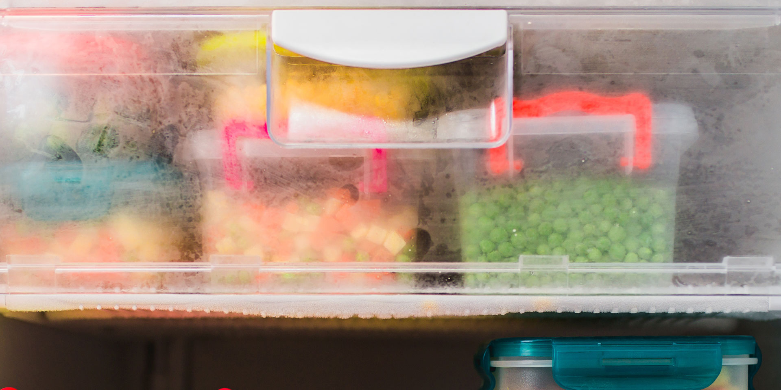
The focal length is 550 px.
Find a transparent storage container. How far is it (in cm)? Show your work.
Pixel: (578, 183)
Endpoints: (463, 224), (695, 138)
Size in the image = √((695 − 463)² + (224 − 138)²) = 247 px
Real size ≈ 14.3 cm
Distance from the camera = focal length × real size ÷ size in the image = 550 × 14.3 ÷ 247 = 31.8 cm
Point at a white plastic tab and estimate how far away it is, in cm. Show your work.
Pixel: (388, 35)
Endpoints: (271, 35), (505, 35)
Size in the image = 505 − 271 = 234 px
Real size ≈ 12.8 cm
Distance from the camera = focal length × real size ÷ size in the image = 550 × 12.8 ÷ 234 = 30.1 cm
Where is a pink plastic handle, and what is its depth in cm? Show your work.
Pixel: (233, 151)
Endpoints: (230, 187), (244, 122)
Size in the image = √((244 − 230)² + (187 − 122)²) = 66 px
Real size ≈ 3.9 cm
Distance from the camera = focal length × real size ÷ size in the image = 550 × 3.9 ÷ 66 = 32.5 cm
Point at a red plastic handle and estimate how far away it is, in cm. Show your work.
Pixel: (587, 107)
Endpoints: (489, 152), (650, 118)
Size in the image = √((650 − 489)² + (152 − 118)²) = 165 px
Real size ≈ 9.4 cm
Distance from the camera = focal length × real size ÷ size in the image = 550 × 9.4 ÷ 165 = 31.3 cm
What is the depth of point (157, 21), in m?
0.319
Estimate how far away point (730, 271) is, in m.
0.318
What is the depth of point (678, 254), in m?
0.319
